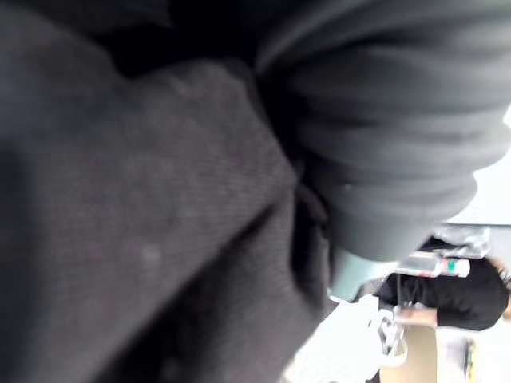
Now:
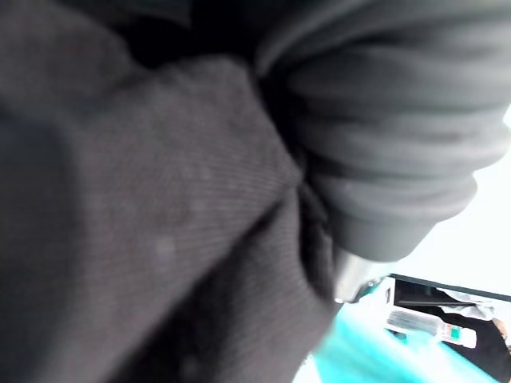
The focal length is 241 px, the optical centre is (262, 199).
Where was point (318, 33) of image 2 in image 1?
on the gripper
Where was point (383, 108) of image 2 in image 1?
on the gripper
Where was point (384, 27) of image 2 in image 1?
on the gripper
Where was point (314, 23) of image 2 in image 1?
on the gripper
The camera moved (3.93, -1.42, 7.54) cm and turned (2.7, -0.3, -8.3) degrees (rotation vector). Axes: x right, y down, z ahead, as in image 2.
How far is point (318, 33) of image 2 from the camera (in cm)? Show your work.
In image 1: it moves with the camera, so can't triangulate
Estimated depth ≈ 6.3 cm
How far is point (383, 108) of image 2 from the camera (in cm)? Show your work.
In image 1: it moves with the camera, so can't triangulate
Estimated depth ≈ 6.6 cm
